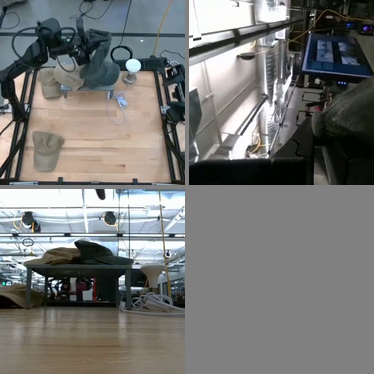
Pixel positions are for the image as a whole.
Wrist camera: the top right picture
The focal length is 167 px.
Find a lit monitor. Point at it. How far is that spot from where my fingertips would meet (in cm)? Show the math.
Where the fingertips would meet: at (316, 123), depth: about 11.0 cm
Lit monitor: at (336, 53), depth: about 109.3 cm
Ahead = object depth - fingertip depth = 109.3 - 11.0 = 98.3 cm
Right of the fingertips: about 21.8 cm
Down from the fingertips: about -28.5 cm
Total distance = sqrt(ahead^2 + right^2 + down^2) = sqrt(98.3^2 + 21.8^2 + (-28.5)^2) = 104.6 cm
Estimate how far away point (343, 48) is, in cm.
119.0
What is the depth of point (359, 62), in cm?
102.1
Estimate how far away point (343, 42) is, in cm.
127.9
